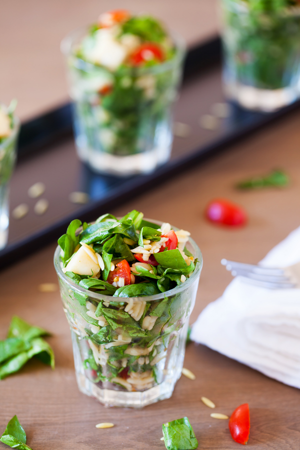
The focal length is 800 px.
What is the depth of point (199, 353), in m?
0.495
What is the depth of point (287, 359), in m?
0.473
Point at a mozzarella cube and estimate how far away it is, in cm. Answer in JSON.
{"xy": [82, 264], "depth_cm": 42.0}
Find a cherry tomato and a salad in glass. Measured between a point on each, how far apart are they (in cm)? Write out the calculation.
Cherry tomato: at (240, 424), depth ≈ 44.2 cm
Salad in glass: at (128, 304), depth ≈ 40.8 cm
Gap across the image ≈ 9.3 cm
Depth gap = 44.2 − 40.8 = 3.4 cm
Distance = √(gap across the image² + depth gap²) = √(9.3² + 3.4²) = 9.9 cm
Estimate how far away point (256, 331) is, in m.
0.480
